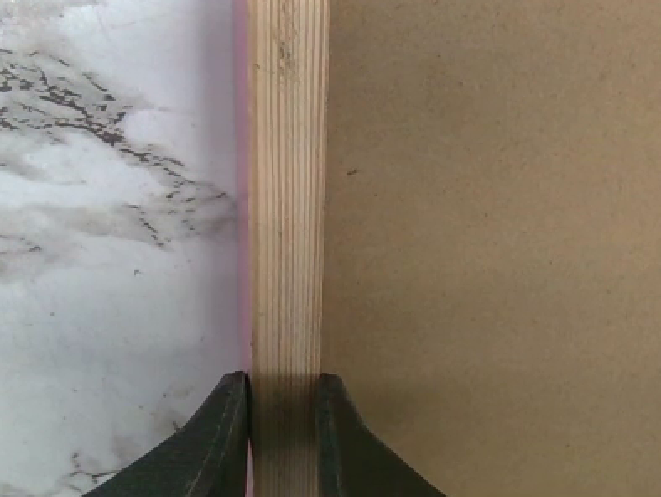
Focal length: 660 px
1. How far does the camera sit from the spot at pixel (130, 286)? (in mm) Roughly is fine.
145 mm
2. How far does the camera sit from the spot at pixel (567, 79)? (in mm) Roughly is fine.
149 mm
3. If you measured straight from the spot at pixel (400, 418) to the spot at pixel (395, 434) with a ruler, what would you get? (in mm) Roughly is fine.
4 mm
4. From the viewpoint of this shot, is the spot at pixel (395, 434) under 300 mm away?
Yes
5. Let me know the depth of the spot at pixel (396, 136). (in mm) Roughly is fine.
144 mm
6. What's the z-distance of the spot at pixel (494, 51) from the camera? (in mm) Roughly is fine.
144 mm
